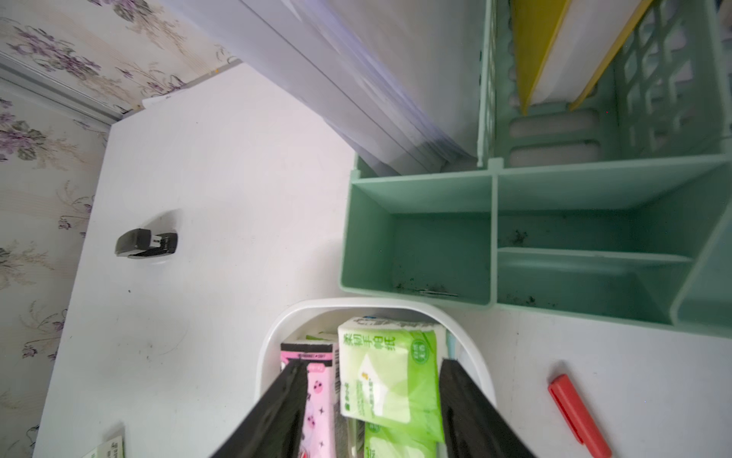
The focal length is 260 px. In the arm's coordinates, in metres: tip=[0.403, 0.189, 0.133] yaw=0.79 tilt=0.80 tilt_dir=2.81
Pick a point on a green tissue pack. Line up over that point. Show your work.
Green tissue pack: pixel (390, 376)
Spot straight below the gripper: (410, 346)
Gap right in the picture ≈ -0.013 m
Gap up in the picture ≈ -0.017 m
Picture right, in the arm's axes = (cos(yaw), sin(yaw)) = (cos(0.79), sin(0.79)) = (0.704, 0.710)
Picture up, in the arm's axes = (-sin(yaw), cos(yaw)) = (-0.710, 0.704)
Move = gap right × picture right + gap up × picture up = -0.013 × (0.704, 0.710) + (-0.017) × (-0.710, 0.704) = (0.003, -0.021) m
Goal = tip + move = (0.403, 0.189) + (0.003, -0.021) = (0.406, 0.168) m
Length of the move = √(0.003² + (-0.021)²) = 0.021 m
Already lined up (within 0.02 m)? 0.021 ≥ 0.02, so no
